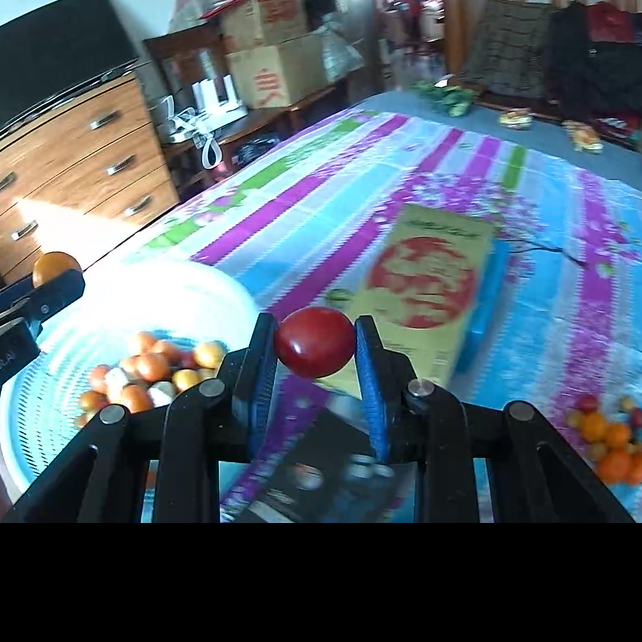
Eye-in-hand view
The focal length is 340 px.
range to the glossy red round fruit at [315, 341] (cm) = 11
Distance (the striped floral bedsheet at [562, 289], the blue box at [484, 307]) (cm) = 23
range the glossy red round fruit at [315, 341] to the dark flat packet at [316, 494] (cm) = 19
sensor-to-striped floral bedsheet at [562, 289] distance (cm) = 44
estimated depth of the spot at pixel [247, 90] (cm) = 152
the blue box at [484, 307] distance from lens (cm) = 34
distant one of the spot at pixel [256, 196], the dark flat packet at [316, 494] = spot at pixel [256, 196]
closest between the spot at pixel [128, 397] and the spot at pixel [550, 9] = spot at pixel [128, 397]
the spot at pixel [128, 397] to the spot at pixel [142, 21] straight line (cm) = 165
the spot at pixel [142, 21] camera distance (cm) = 113
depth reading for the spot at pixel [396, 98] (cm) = 114
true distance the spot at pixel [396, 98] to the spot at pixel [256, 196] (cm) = 77
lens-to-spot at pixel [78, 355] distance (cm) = 36
